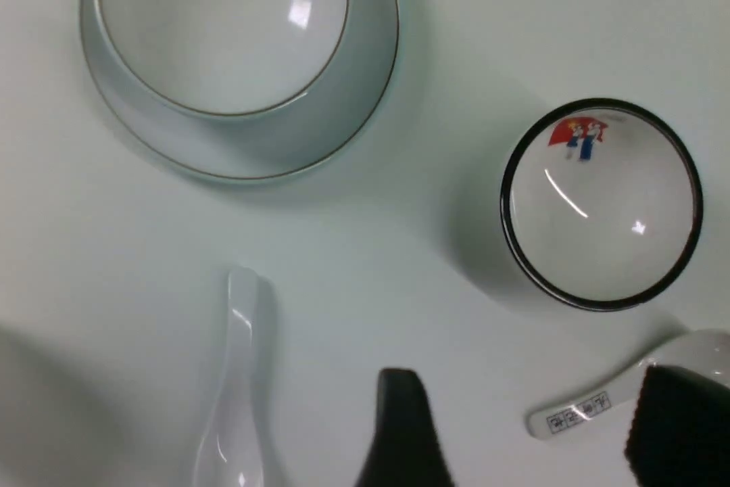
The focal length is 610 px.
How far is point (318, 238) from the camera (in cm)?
37.0
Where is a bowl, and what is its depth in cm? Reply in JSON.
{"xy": [602, 191], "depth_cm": 36.8}
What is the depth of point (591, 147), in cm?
36.2
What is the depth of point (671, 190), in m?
0.34
